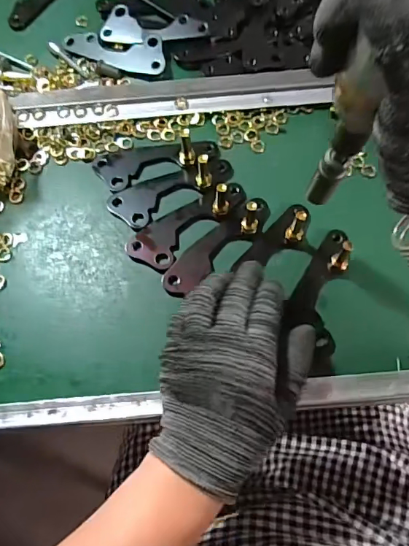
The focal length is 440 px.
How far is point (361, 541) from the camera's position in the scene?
1.169 ft

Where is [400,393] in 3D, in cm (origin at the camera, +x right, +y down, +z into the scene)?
(14.2, 8.8, 31.7)

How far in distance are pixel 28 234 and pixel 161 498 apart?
23.9cm

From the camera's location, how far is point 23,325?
346mm

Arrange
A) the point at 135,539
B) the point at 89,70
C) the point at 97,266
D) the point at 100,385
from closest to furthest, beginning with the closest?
the point at 135,539 → the point at 100,385 → the point at 97,266 → the point at 89,70

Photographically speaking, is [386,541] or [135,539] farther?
[386,541]

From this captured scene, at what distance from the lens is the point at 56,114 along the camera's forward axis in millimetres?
414

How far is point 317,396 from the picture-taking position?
1.037 feet

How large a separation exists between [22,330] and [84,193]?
0.424ft

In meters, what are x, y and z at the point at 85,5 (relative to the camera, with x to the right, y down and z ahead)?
(-0.123, -0.276, 0.459)

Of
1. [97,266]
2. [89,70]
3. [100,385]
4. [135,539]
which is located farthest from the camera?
[89,70]

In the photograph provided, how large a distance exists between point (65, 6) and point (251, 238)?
32.5cm

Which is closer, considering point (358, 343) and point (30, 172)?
point (358, 343)

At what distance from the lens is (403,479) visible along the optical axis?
424 mm

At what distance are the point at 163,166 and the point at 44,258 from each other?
0.132 m

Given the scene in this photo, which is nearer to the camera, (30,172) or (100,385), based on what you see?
(100,385)

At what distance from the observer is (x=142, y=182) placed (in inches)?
15.37

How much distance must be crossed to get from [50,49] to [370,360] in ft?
1.377

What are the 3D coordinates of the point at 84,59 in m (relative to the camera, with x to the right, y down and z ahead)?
(-0.119, -0.211, 0.438)

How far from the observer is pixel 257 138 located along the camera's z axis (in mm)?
406

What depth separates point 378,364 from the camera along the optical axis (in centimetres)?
32.9

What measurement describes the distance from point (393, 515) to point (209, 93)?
0.433 m

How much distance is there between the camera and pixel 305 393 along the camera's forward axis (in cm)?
31.8
